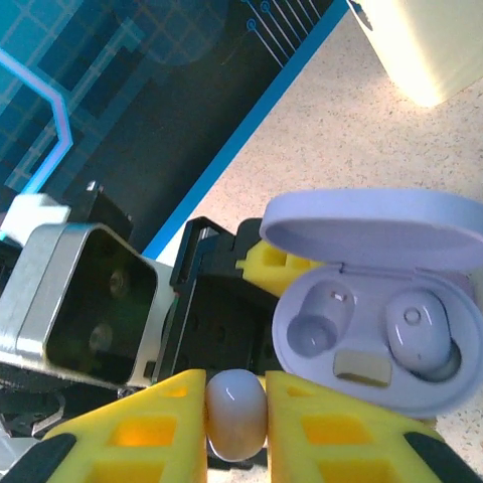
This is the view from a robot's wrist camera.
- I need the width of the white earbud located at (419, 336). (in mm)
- 16 mm
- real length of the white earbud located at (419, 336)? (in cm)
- 2.4 cm
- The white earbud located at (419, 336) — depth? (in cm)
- 10.1 cm
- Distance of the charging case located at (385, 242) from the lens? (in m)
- 0.099 m
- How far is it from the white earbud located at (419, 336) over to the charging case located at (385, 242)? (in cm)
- 2.6 cm
